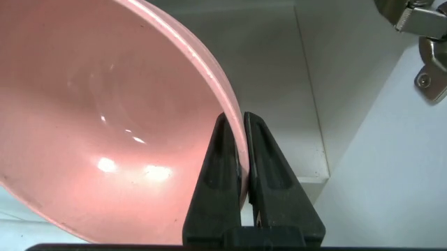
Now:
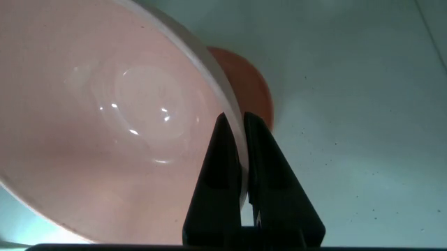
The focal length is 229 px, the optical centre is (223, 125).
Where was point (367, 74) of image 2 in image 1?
[279, 92]
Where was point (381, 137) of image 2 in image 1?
[280, 117]
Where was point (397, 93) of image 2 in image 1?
[290, 100]
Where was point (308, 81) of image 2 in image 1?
[251, 94]
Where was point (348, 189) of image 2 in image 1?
hidden
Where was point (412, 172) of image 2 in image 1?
[290, 130]
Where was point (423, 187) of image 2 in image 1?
[293, 135]
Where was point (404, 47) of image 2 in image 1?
[297, 81]
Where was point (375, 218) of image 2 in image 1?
hidden
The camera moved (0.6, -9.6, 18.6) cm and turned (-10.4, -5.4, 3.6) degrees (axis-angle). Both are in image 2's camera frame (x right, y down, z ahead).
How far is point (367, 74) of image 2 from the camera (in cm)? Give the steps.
In image 1: (279, 92)
Lens distortion: small
Without the rotation = (279, 92) rotated by (10.4, 5.4, -3.6) degrees = (302, 42)
Shift in x = 302 − 367 = -65 px
Pixels from centre = 302 − 223 = 79 px
Depth = (focal length × move right − pixels from centre × move ahead) / shift = (229 × 0.6 − 79 × 18.6) / (-65) = (137.4 − 1469.4) / (-65) = -1332 / (-65) = 20.5 cm
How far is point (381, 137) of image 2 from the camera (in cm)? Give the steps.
In image 1: (280, 117)
Lens distortion: small
Without the rotation = (280, 117) rotated by (10.4, 5.4, -3.6) degrees = (303, 69)
Shift in x = 303 − 381 = -78 px
Pixels from centre = 303 − 223 = 80 px
Depth = (focal length × move right − pixels from centre × move ahead) / shift = (229 × 0.6 − 80 × 18.6) / (-78) = (137.4 − 1488) / (-78) = -1350.6 / (-78) = 17.3 cm
